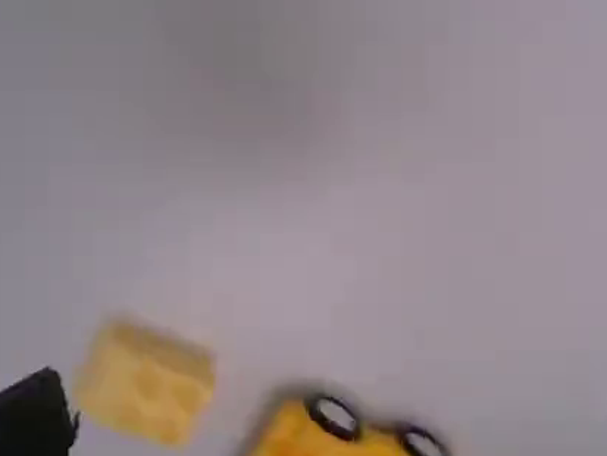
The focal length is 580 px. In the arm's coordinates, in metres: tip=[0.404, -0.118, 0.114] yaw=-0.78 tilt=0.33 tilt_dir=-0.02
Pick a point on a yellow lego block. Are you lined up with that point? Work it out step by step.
Yellow lego block: pixel (146, 383)
Where the gripper would land: (259, 199)
Offset right in the image ≈ -0.047 m
Offset up in the image ≈ -0.066 m
Image right, in the arm's axes = (cos(yaw), sin(yaw)) = (cos(-0.78), sin(-0.78)) = (0.711, -0.703)
Image up, in the arm's axes = (-sin(yaw), cos(yaw)) = (0.703, 0.711)
Move = offset right · image right + offset up · image up = -0.047 · (0.711, -0.703) + (-0.066) · (0.703, 0.711) = (-0.080, -0.014) m
Goal = tip + move = (0.404, -0.118) + (-0.080, -0.014) = (0.324, -0.132) m
Length of the move = √((-0.080)² + (-0.014)²) = 0.081 m
Lined up (within 0.02 m)? 0.081 ≥ 0.02, so no
